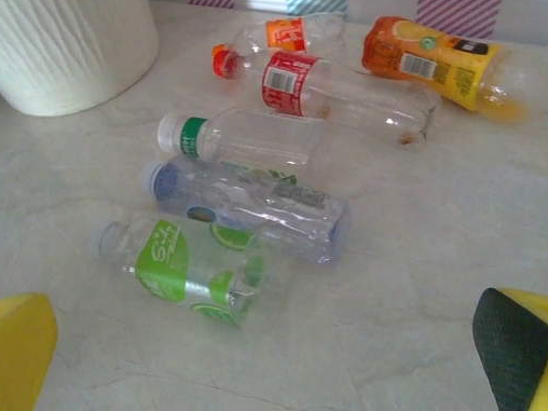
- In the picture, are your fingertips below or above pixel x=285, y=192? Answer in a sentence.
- In the picture, the fingertips are below pixel x=285, y=192.
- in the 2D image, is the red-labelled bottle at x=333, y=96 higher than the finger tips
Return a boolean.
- True.
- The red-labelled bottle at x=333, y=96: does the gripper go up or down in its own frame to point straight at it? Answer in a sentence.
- In gripper coordinates, the vertical direction toward the red-labelled bottle at x=333, y=96 is down.
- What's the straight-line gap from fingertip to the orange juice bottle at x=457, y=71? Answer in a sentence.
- The orange juice bottle at x=457, y=71 lies roughly 360 mm from the fingertips.
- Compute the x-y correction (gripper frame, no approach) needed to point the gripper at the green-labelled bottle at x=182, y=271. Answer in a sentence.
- The sideways and vertical offset from the gripper's axis to the green-labelled bottle at x=182, y=271 is 53 mm left and 124 mm down.
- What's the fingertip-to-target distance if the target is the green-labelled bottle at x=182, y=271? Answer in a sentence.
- The separation between the fingertips and the green-labelled bottle at x=182, y=271 measures 203 mm.
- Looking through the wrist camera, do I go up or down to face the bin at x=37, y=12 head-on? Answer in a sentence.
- In the wrist camera image, pointing straight at the bin at x=37, y=12 requires the gripper to move up.
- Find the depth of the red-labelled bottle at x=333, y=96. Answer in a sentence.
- The estimated depth of the red-labelled bottle at x=333, y=96 from the camera is 398 mm.
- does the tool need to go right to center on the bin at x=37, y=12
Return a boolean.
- false
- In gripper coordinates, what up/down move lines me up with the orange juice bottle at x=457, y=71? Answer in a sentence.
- The up/down offset of the orange juice bottle at x=457, y=71 from the tool axis, in the gripper's frame, is 30 mm down.
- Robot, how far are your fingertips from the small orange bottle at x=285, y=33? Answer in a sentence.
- The separation between the fingertips and the small orange bottle at x=285, y=33 measures 413 mm.
